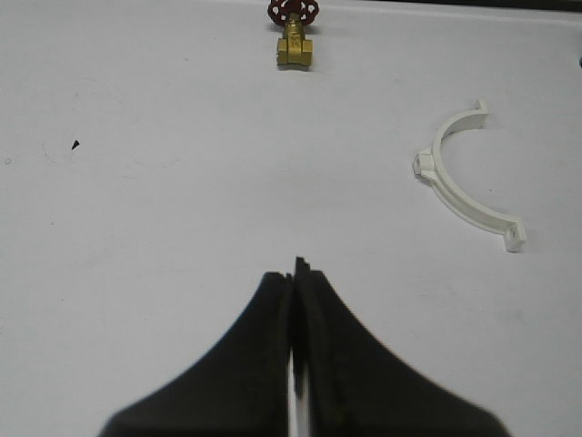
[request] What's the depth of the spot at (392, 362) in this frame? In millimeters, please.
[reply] 77
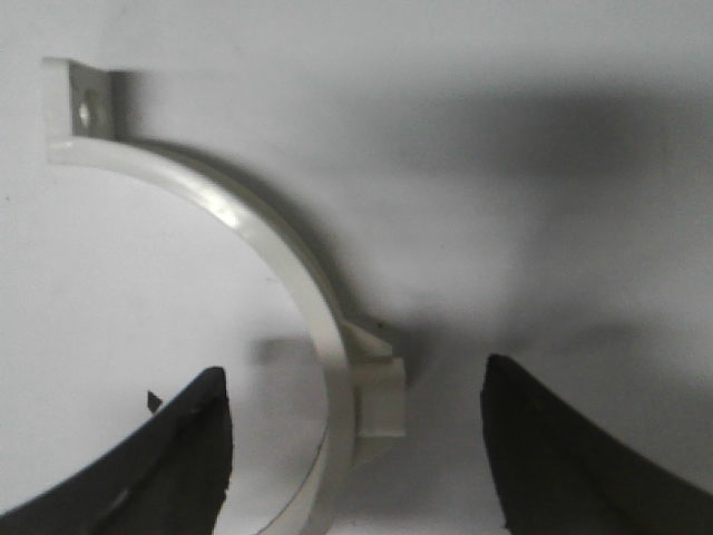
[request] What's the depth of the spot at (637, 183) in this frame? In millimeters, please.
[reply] 136
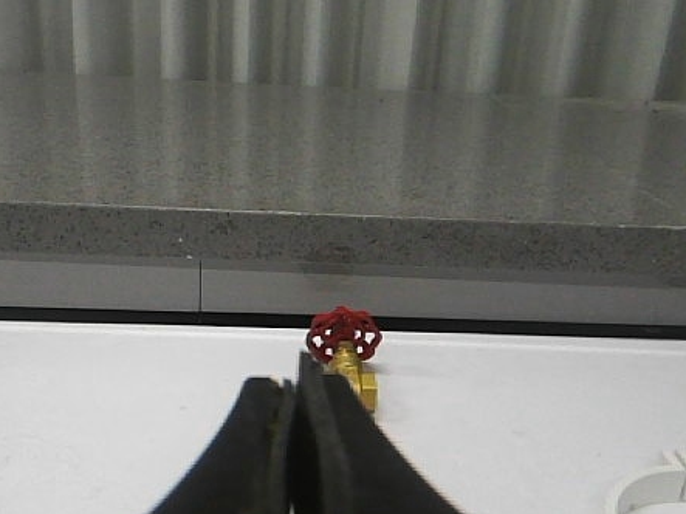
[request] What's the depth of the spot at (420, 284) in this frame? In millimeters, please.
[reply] 601
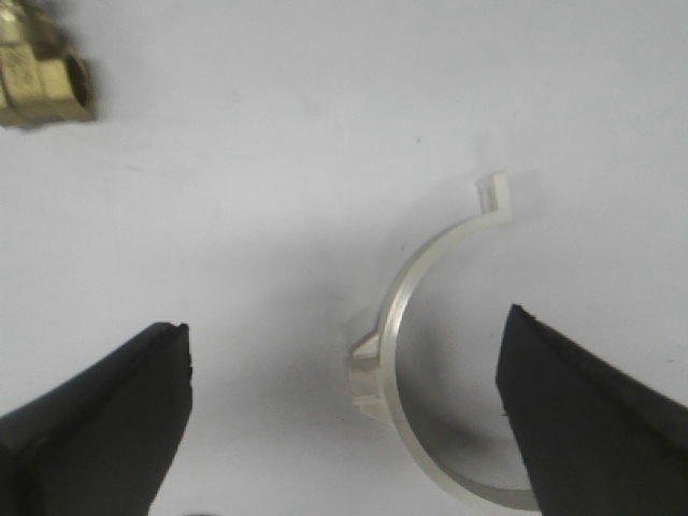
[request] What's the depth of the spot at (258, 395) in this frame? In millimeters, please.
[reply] 217
